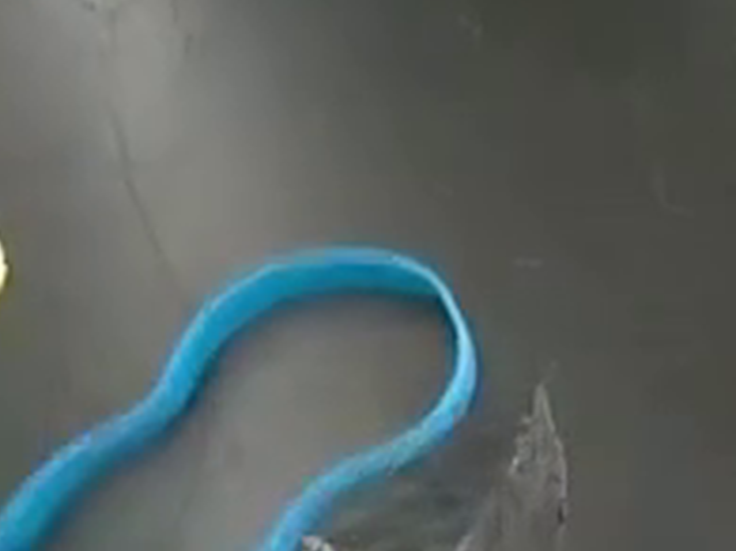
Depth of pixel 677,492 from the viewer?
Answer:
27.1 centimeters.
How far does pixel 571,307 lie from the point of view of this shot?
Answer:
29.0 centimeters.
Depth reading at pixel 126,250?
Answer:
31.1 centimeters.
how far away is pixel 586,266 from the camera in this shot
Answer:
29.3 centimeters.
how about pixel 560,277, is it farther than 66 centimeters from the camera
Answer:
No.
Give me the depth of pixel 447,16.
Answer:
32.3 centimeters.
